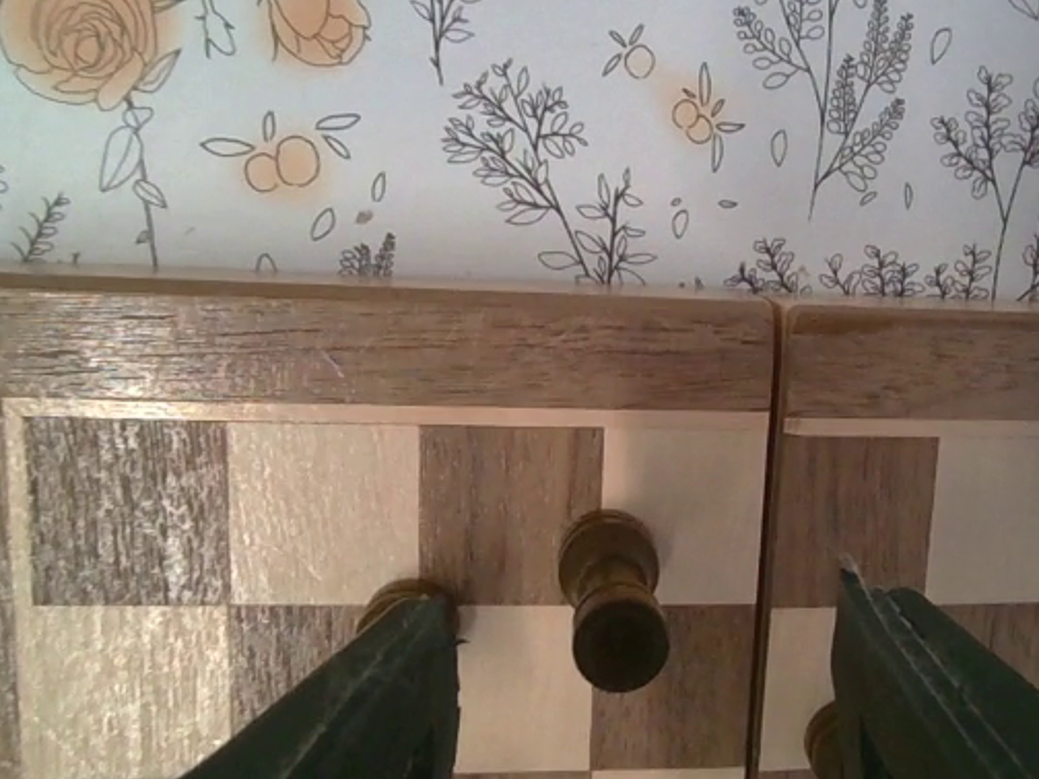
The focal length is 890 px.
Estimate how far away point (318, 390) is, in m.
0.140
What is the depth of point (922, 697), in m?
0.073
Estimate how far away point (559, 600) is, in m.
0.149
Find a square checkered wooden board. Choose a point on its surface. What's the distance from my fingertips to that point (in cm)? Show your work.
Where the fingertips would meet: at (664, 644), depth ≈ 9.5 cm
Square checkered wooden board: at (215, 526), depth ≈ 14.1 cm
Forward = object depth − fingertip depth = 14.1 − 9.5 = 4.6 cm
Right of the fingertips ≈ -7.1 cm
Down from the fingertips ≈ -0.2 cm
Straight-line distance = √(forward² + right² + down²) = √(4.6² + (-7.1)² + (-0.2)²) = 8.5 cm
